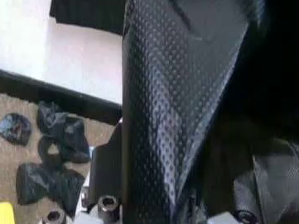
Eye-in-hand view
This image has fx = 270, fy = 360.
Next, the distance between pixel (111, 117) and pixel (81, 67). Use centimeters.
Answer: about 13.4 centimeters
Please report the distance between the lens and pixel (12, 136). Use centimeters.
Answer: about 49.1 centimeters
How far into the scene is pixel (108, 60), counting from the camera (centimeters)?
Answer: about 51.4 centimeters
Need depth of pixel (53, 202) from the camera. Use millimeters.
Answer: about 473 millimeters
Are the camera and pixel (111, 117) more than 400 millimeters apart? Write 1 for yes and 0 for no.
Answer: 1
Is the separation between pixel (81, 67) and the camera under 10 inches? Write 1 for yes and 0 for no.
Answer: 0
